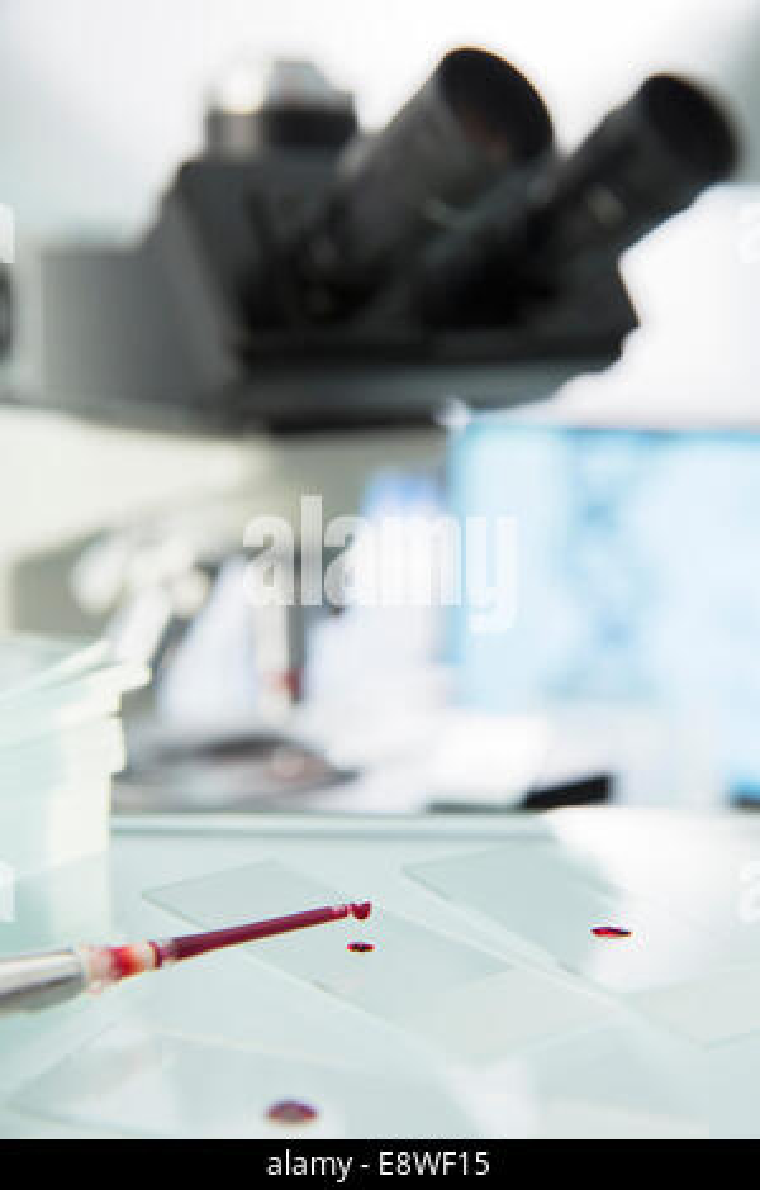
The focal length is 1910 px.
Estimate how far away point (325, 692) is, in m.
0.74
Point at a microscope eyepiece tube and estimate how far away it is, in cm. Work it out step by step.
Location: (583, 206)
Endpoints: (421, 310), (723, 112)
Span in the image = √((723 − 421)² + (310 − 112)²) = 361 px
True span ≈ 10.0 cm
Distance from the camera = focal length × true span / span in the image = 1910 × 10.0 / 361 = 52.9 cm
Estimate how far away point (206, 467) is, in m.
0.69
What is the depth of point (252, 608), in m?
0.71
